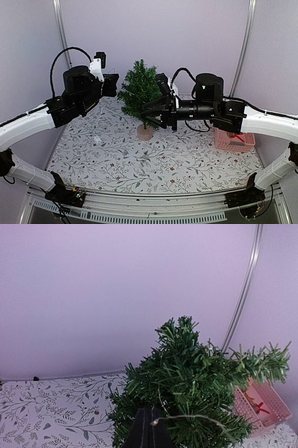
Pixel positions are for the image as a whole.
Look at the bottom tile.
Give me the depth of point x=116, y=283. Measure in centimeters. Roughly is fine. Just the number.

49

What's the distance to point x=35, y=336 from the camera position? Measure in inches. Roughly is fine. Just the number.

18

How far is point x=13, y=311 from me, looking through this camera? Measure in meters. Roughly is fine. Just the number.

0.38

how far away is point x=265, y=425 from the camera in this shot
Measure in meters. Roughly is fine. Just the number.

0.45

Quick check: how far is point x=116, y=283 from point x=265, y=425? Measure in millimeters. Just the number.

793

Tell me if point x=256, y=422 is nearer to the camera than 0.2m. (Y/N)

N

